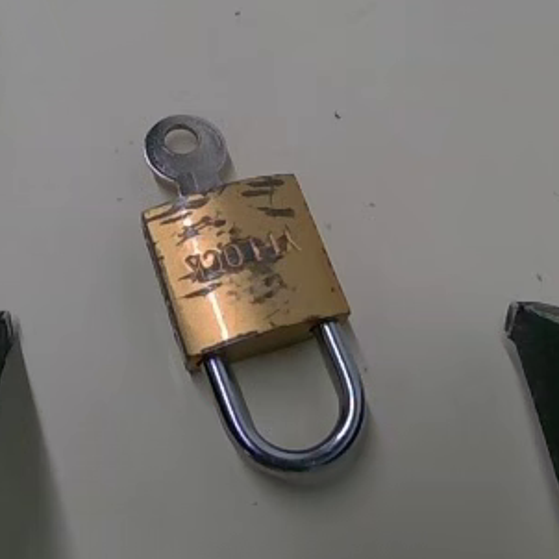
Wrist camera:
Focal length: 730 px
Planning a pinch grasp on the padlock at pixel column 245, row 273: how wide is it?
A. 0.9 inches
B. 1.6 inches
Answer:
A.
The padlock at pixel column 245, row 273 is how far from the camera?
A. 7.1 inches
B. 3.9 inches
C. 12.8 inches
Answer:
B.
